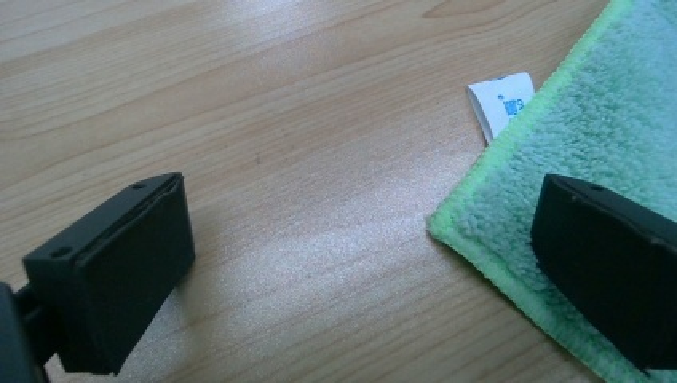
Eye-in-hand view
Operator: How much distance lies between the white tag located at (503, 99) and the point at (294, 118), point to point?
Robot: About 7.0 centimeters.
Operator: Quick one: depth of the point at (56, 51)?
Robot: About 12.1 centimeters.
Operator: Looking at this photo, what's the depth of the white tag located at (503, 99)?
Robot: About 11.6 centimeters.
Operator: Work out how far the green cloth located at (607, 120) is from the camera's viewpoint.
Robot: About 9.9 centimeters.
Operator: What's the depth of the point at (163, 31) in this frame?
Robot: About 12.6 centimeters.
